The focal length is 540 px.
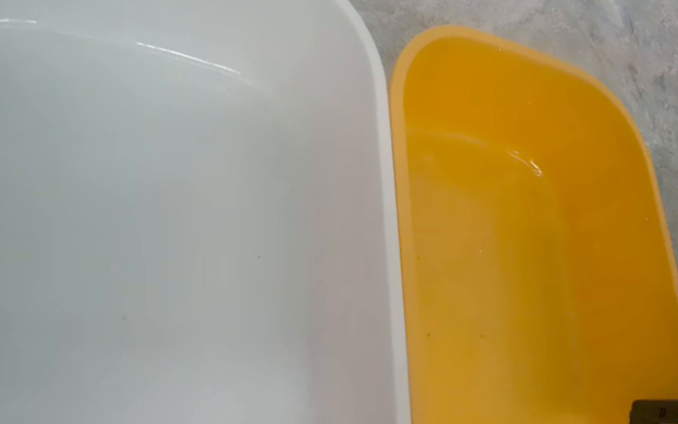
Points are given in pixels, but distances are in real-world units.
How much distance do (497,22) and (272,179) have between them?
207mm

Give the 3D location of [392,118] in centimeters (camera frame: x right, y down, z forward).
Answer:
(2.1, -3.3, 20.4)

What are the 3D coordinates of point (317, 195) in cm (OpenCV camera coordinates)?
(-0.8, -0.6, 22.9)

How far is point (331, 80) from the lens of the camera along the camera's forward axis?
221mm

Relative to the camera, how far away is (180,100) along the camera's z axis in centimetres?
24.1

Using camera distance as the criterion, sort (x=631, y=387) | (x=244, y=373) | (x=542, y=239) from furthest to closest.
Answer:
(x=542, y=239), (x=631, y=387), (x=244, y=373)

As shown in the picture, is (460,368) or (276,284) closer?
(276,284)

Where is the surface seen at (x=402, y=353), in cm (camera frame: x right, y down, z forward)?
(2.1, 4.2, 16.6)

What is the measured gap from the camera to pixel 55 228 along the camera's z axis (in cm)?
20.8

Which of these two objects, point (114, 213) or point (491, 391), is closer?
point (114, 213)

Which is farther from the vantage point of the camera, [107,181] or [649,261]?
[649,261]

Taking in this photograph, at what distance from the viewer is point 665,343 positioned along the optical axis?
0.794 feet

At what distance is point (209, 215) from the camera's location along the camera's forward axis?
0.231m

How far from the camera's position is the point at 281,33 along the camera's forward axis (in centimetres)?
22.9

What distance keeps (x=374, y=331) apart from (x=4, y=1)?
0.176m

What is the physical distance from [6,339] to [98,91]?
0.306ft

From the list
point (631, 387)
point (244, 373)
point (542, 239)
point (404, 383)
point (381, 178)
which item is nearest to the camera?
point (404, 383)

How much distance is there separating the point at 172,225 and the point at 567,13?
0.333 metres

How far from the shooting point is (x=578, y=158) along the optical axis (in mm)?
293

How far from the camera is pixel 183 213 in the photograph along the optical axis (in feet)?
0.745

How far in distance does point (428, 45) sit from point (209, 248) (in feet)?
0.396

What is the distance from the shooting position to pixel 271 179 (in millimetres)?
245
